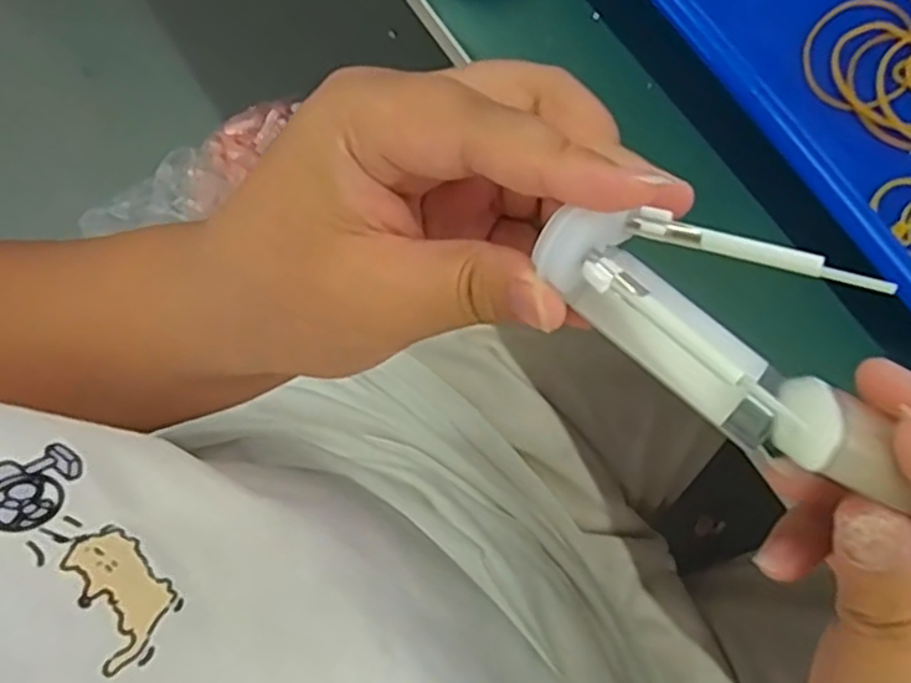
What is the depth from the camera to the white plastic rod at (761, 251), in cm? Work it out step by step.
Edge pixels: (629, 219), (897, 294)
True size parallel to the image plane ~ 6.8 cm
Size in pixels = sqrt((897 - 629)**2 + (294 - 219)**2) = 278 px
Focal length ~ 750 px
Depth = focal length * true size / size in pixels = 750 * 6.8 / 278 = 18.3 cm
